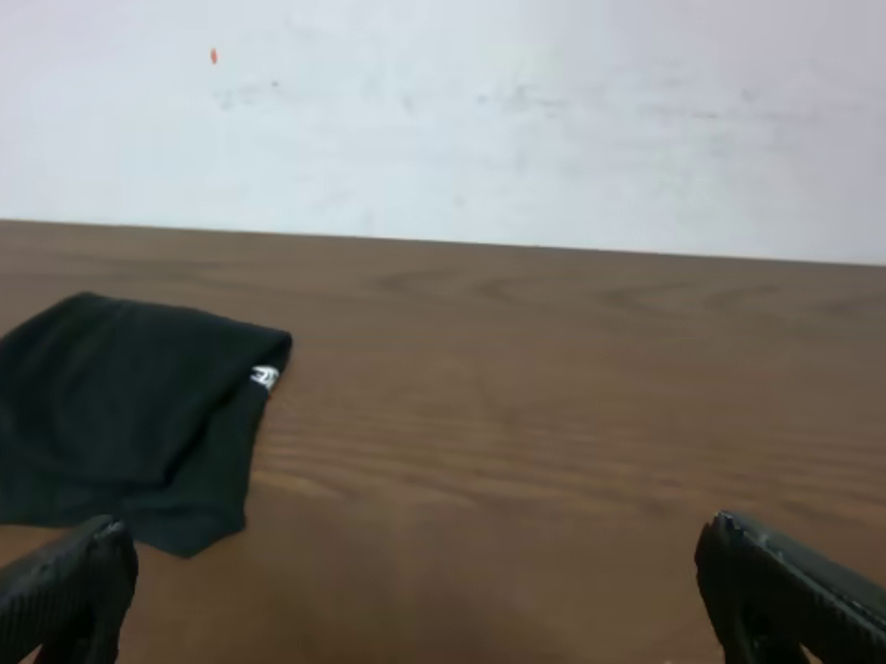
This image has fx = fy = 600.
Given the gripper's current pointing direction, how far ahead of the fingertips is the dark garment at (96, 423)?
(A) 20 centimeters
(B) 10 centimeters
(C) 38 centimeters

(A)

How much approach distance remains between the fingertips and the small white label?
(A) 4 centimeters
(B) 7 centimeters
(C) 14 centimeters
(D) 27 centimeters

(D)

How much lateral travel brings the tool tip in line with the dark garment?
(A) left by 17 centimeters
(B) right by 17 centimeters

(A)

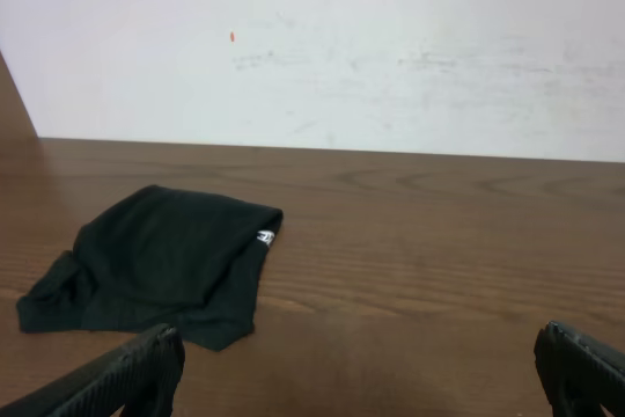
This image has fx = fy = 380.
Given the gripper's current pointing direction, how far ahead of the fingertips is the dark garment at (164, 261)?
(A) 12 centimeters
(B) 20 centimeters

(B)

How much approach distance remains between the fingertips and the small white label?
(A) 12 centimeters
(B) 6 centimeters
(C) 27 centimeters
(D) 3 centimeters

(C)

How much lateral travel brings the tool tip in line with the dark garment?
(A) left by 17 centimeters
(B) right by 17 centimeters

(A)

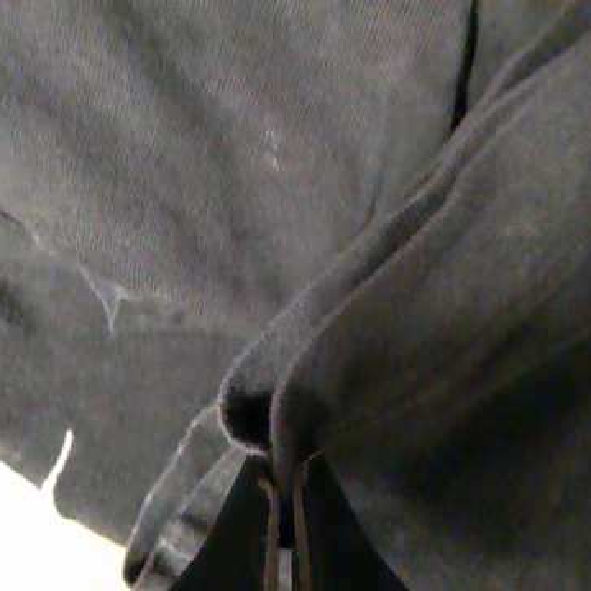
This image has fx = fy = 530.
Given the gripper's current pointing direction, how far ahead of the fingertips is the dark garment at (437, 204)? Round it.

2 centimeters

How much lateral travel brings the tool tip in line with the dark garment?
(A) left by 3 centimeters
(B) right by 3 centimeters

(B)

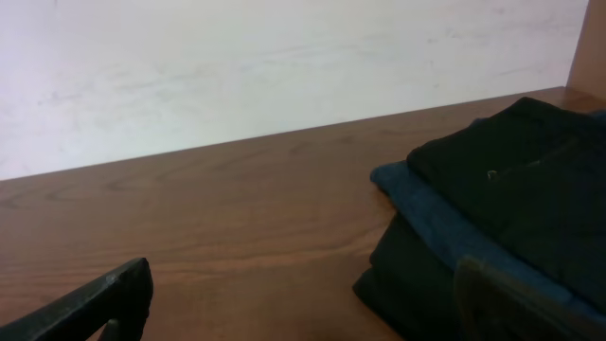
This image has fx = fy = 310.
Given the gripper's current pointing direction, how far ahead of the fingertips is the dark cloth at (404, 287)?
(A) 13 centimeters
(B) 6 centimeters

(A)

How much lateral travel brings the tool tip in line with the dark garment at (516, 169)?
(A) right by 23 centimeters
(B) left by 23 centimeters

(A)

